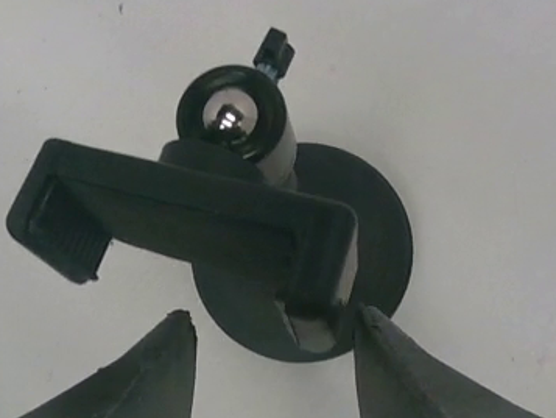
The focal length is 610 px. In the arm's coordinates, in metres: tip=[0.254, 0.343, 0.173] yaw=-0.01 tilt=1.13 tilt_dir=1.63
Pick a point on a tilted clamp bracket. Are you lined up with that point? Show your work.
Tilted clamp bracket: at (181, 223)
Where the gripper would land if it went straight down: (325, 361)
Offset right in the image ≈ -0.016 m
Offset up in the image ≈ 0.018 m
Image right, in the arm's axes = (cos(yaw), sin(yaw)) = (cos(-0.01), sin(-0.01)) = (1.000, -0.010)
Image up, in the arm's axes = (-sin(yaw), cos(yaw)) = (0.010, 1.000)
Move = offset right × image right + offset up × image up = -0.016 × (1.000, -0.010) + 0.018 × (0.010, 1.000) = (-0.016, 0.018) m
Goal = tip + move = (0.254, 0.343) + (-0.016, 0.018) = (0.238, 0.361) m
Distance to move = √((-0.016)² + 0.018²) = 0.024 m
Lined up (within 0.02 m)? 0.024 ≥ 0.02, so no
